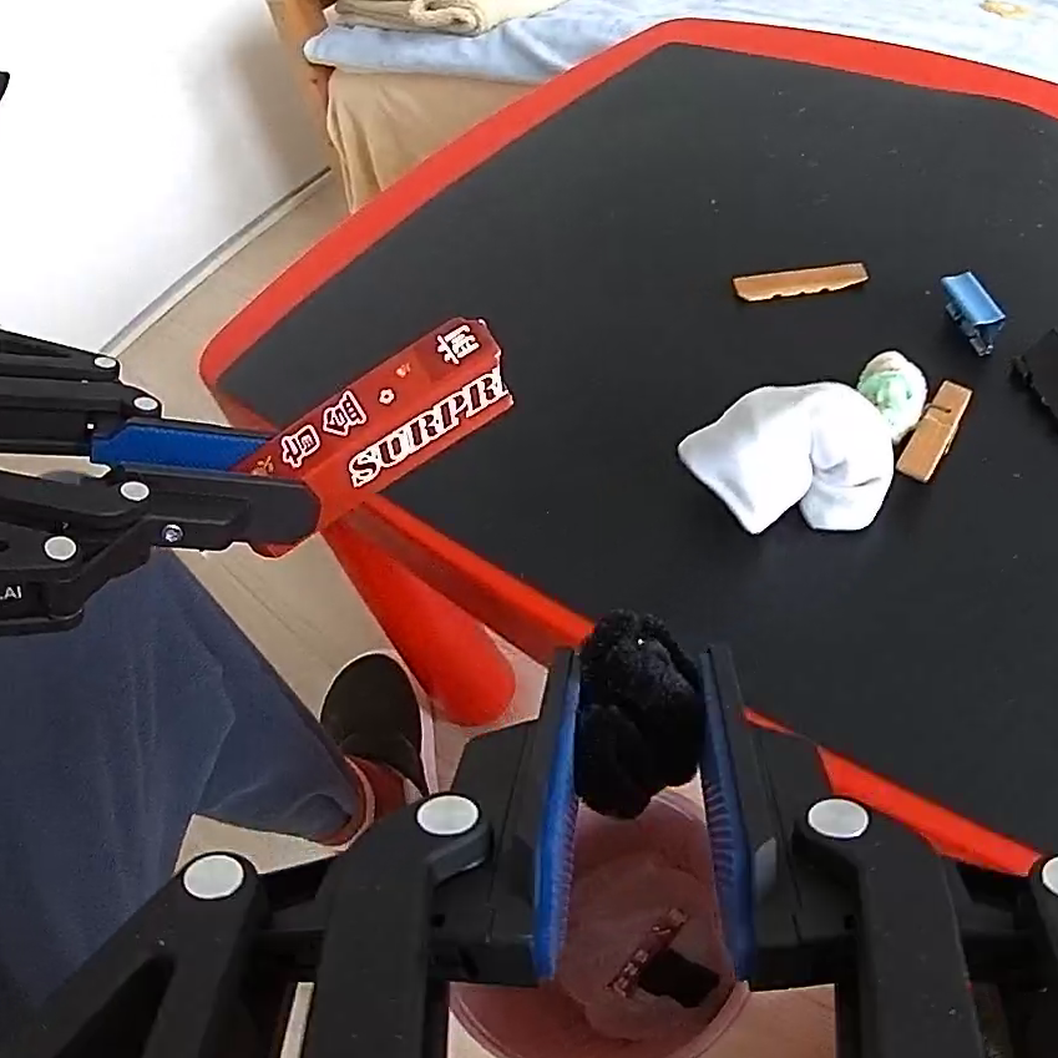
> The wooden clip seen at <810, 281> would end up on which side, right or left, if the picture were turned through 180°?
left
> If the wooden clip were knocked straight sideways toward the closer of the photo's left and right edges, which edge would it head for, right or left?
right
> Is the white cloth seen at <775, 449> closer to the image's left edge than to its right edge?
no
